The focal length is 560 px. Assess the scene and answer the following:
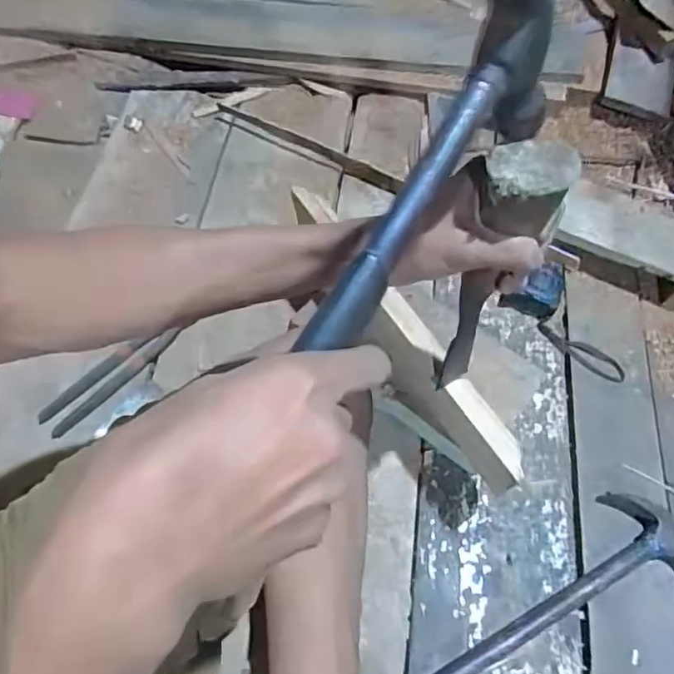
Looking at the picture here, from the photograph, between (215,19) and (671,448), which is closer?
(671,448)

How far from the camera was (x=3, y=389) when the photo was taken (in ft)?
2.275

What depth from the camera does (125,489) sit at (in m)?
0.182

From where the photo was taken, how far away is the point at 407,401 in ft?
2.006

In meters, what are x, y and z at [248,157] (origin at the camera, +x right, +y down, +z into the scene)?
(-0.134, -0.272, 0.853)

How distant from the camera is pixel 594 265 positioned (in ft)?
2.466

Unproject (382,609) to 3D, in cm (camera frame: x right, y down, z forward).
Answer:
(4.7, 28.1, 57.1)

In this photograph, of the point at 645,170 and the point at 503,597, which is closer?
the point at 503,597

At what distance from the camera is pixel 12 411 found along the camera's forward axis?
68.7cm

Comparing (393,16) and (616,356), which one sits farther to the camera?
(393,16)

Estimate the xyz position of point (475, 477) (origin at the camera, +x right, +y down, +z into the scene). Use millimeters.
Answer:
(160, 161, 634)

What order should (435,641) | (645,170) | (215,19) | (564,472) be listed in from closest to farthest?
(435,641) → (564,472) → (645,170) → (215,19)

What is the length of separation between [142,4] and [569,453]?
97.9 cm

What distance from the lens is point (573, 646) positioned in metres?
0.554

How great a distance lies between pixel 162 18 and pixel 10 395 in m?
0.670

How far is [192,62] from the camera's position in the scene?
0.946m

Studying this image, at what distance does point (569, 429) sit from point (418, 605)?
0.911 feet

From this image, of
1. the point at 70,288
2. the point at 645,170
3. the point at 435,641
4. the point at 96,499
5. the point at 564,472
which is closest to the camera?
the point at 96,499

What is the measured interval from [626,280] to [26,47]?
3.330 feet

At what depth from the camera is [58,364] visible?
717 mm

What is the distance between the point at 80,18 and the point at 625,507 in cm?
110.1

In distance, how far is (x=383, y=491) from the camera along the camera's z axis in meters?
0.621

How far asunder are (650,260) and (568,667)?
0.492 meters
